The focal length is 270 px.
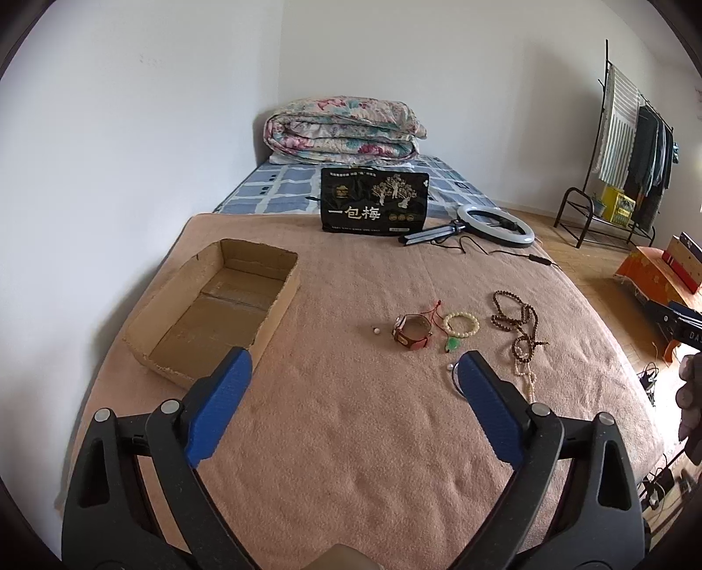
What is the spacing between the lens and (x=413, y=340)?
1.169 ft

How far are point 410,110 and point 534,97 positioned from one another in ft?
4.07

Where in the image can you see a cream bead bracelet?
[461,323]

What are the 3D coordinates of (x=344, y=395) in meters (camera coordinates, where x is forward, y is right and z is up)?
(0.304, -0.009, -0.143)

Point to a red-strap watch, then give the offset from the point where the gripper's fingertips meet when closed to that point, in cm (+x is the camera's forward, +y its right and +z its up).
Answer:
(411, 332), offset (25.7, 8.9, -4.8)

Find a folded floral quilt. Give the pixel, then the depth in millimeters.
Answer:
(342, 132), 1104 millimeters

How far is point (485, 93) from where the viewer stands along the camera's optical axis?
134.9 centimetres

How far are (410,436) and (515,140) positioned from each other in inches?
81.82

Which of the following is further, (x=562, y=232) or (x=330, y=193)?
(x=562, y=232)

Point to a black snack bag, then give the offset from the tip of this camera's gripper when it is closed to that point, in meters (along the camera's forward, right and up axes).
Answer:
(374, 200), offset (0.446, 0.050, 0.202)

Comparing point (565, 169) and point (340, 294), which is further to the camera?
point (565, 169)

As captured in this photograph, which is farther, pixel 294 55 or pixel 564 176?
pixel 564 176

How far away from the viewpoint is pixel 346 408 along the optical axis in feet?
0.95

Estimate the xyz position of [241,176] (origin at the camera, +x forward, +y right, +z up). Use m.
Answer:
(0.967, -0.442, 0.398)

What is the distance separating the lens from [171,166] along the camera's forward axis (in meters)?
0.49

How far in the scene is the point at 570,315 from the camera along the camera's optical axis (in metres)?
0.43

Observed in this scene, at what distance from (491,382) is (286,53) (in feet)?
5.95

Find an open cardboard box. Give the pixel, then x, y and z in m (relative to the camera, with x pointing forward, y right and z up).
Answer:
(220, 307), at (0.392, -0.209, -0.049)

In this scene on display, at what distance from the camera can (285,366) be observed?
0.33 meters

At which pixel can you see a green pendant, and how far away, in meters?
(452, 345), 0.369 meters

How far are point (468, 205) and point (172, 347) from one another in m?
0.86

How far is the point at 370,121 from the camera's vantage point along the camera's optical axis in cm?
105.3

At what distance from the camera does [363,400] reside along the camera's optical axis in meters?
0.30
